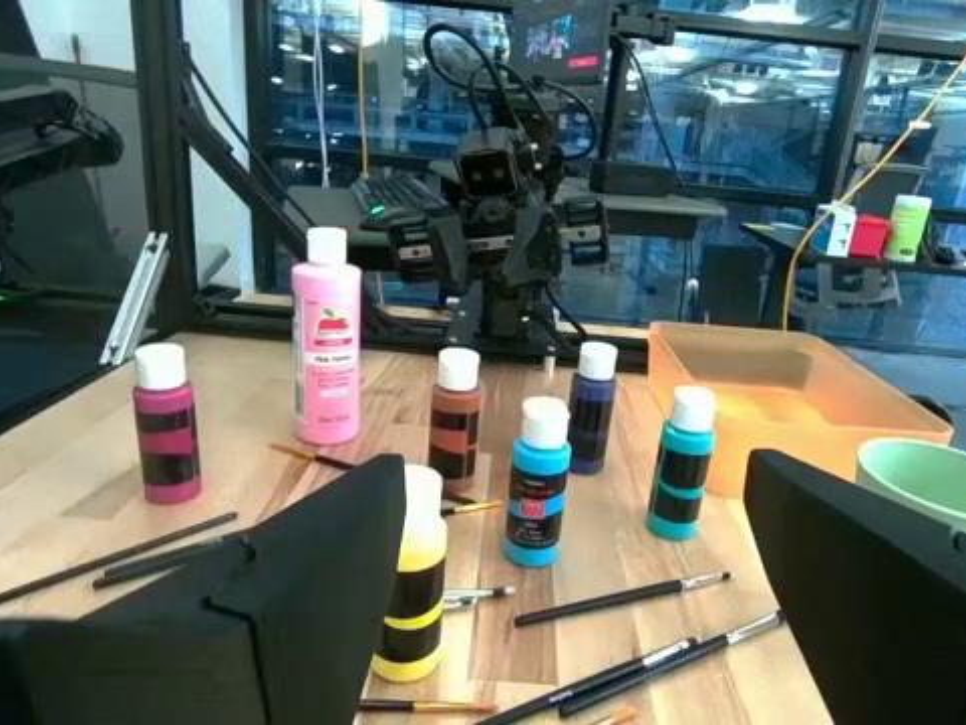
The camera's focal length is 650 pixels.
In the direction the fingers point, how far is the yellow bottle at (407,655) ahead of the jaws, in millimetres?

Approx. 135 mm.

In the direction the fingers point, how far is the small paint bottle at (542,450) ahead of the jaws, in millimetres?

Approx. 227 mm.

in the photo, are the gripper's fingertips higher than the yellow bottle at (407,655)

Yes.

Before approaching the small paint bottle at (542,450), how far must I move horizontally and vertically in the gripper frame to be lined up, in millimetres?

Move the gripper 1 mm left and 118 mm down.

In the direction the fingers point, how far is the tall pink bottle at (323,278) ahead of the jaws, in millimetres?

Approx. 361 mm.

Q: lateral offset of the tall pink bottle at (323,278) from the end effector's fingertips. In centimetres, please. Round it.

Around 16 cm left.

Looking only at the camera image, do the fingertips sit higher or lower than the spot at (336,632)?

In the camera image, the fingertips appear higher than the spot at (336,632).

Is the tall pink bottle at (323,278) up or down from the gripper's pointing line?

In the gripper's frame, the vertical direction toward the tall pink bottle at (323,278) is down.

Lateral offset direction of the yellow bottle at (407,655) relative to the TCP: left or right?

Hmm, left.

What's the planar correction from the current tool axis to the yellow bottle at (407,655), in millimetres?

Aligning the claw with the yellow bottle at (407,655) in gripper coordinates takes 65 mm left and 174 mm down.

